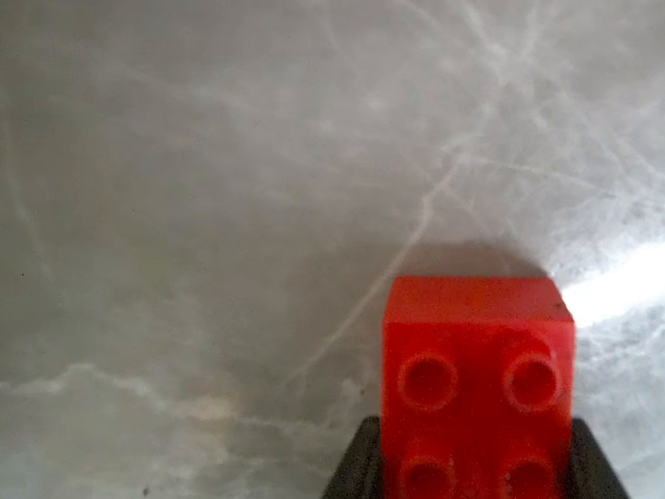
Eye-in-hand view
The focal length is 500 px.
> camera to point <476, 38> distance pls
86 mm
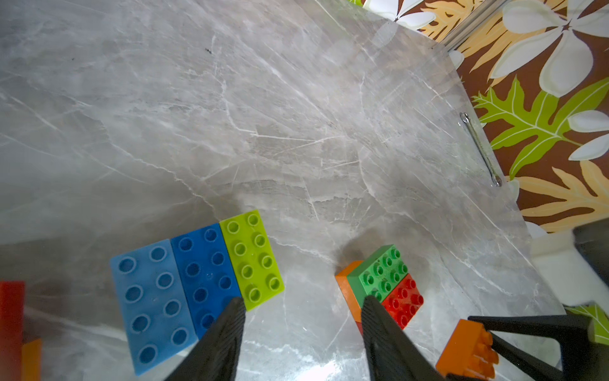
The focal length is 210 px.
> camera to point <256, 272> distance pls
160 mm
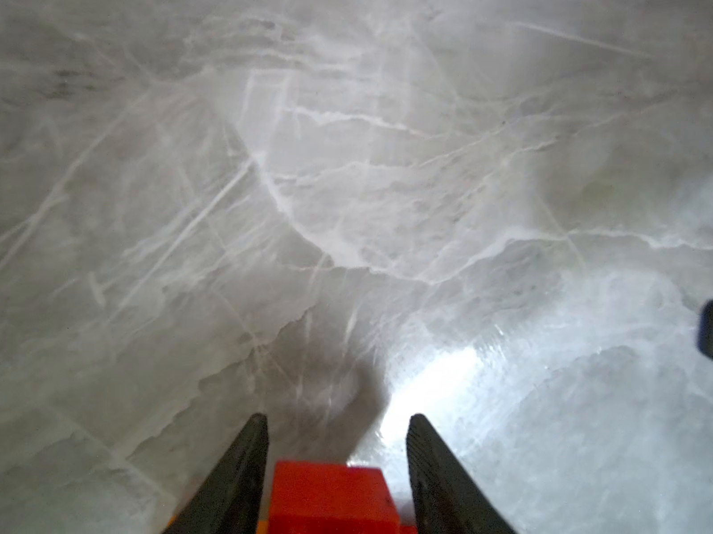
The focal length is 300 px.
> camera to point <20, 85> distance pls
87 mm
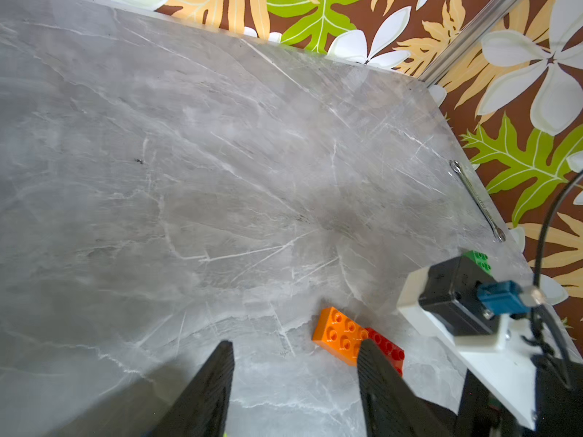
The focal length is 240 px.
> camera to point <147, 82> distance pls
266 mm
